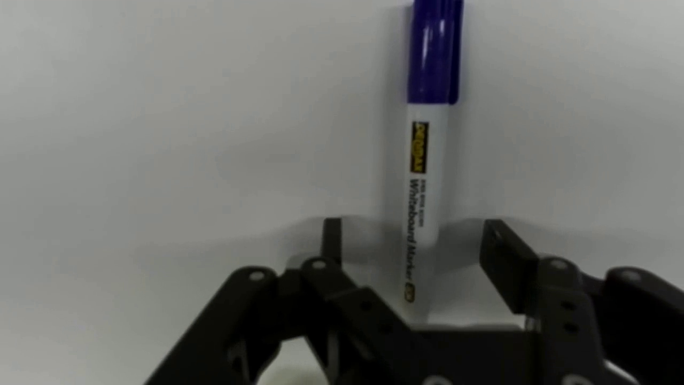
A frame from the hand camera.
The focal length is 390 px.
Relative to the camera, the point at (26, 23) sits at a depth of 148 mm.
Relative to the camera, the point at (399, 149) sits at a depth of 162 mm.
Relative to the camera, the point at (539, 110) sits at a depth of 158 mm.
